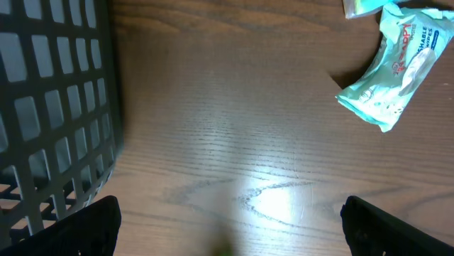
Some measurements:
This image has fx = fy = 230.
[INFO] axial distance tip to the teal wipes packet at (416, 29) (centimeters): 14.4
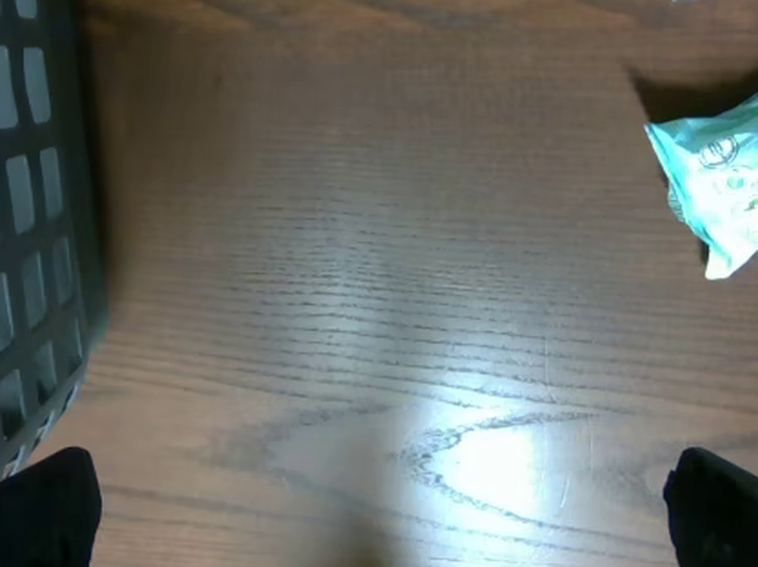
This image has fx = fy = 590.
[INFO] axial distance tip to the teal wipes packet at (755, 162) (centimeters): 14.1
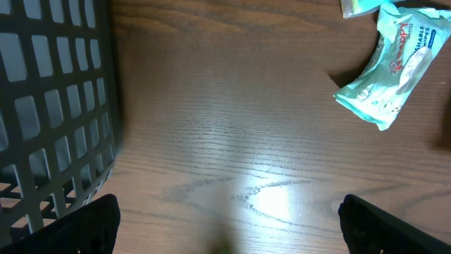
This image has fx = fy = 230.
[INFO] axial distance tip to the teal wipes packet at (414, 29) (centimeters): 14.4
